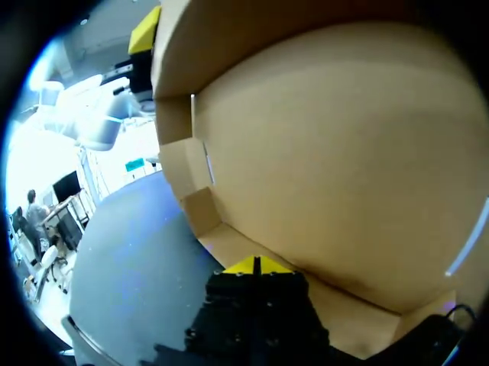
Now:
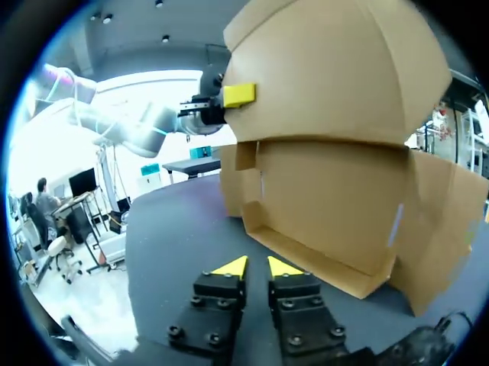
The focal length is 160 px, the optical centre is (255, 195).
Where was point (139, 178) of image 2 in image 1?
[124, 175]
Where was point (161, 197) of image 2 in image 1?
[126, 193]
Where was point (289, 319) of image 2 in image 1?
on the gripper
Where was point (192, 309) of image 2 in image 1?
on the gripper
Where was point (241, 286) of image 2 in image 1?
on the gripper
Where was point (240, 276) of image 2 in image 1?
on the gripper
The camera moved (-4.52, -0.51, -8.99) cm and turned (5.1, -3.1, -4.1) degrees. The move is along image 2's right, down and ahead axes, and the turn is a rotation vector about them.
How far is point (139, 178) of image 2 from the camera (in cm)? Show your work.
Same point in image 1: (124, 175)
Lens distortion: too large to triangulate
Depth by eye ≈ 211.0 cm
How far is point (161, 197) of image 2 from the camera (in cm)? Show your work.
Same point in image 1: (126, 193)
Lens distortion: too large to triangulate
Depth by eye ≈ 47.2 cm
